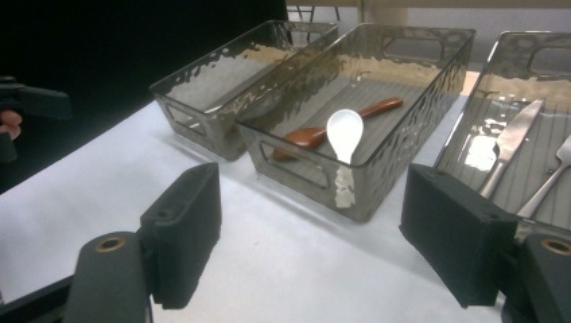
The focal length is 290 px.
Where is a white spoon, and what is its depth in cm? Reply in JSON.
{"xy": [345, 121], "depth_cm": 34.9}
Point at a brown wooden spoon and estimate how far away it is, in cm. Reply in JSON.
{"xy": [307, 137], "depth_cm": 34.9}
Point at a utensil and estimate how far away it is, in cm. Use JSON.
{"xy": [562, 155], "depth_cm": 27.4}
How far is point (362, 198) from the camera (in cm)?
24.6
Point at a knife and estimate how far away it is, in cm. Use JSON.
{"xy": [512, 136], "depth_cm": 30.3}
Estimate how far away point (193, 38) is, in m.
0.792
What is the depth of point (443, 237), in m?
0.078
